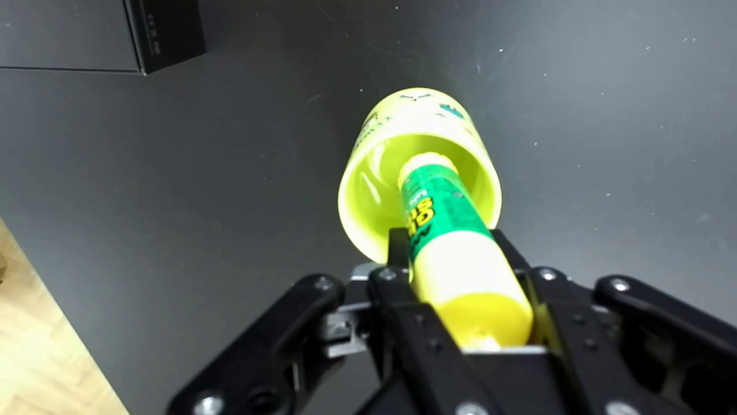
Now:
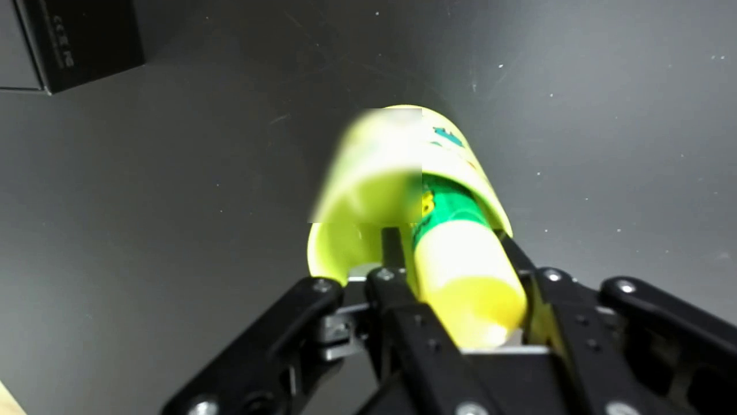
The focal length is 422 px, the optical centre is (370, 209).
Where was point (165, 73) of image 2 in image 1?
[222, 60]
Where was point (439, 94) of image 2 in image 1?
[448, 75]
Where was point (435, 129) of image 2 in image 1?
[443, 102]
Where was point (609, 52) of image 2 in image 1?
[594, 37]
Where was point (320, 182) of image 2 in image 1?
[348, 152]
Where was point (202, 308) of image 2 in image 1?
[246, 265]
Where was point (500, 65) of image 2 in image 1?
[500, 50]
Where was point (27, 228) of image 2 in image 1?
[104, 194]
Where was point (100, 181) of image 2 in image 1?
[165, 153]
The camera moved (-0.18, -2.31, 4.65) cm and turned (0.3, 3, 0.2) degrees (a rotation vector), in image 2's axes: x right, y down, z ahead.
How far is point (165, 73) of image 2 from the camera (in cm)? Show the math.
Same point in image 1: (222, 60)
Lens distortion: small
With the camera's turn undone = (222, 60) rotated by (-0.3, -3, -0.2) degrees = (196, 60)
Parallax in x = 196 - 165 = 31 px
Pixels from centre = 196 - 370 = -174 px
Depth = (focal length × move right - pixels from centre × move ahead) / parallax = (422 × (-0.18) - (-174) × 4.65) / 31 = (-75.96 - (-809.1)) / 31 = 733.14 / 31 = 23.6 cm
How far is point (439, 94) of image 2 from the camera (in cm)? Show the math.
Same point in image 1: (448, 75)
Lens distortion: small
With the camera's turn undone = (448, 75) rotated by (-0.3, -3, -0.2) degrees = (425, 78)
Parallax in y = 78 - 94 = -16 px
Pixels from centre = 78 - 209 = -131 px
Depth = (focal length × move down - pixels from centre × move ahead) / parallax = (422 × (-2.31) - (-131) × 4.65) / (-16) = (-974.82 - (-609.15)) / (-16) = -365.67 / (-16) = 22.9 cm
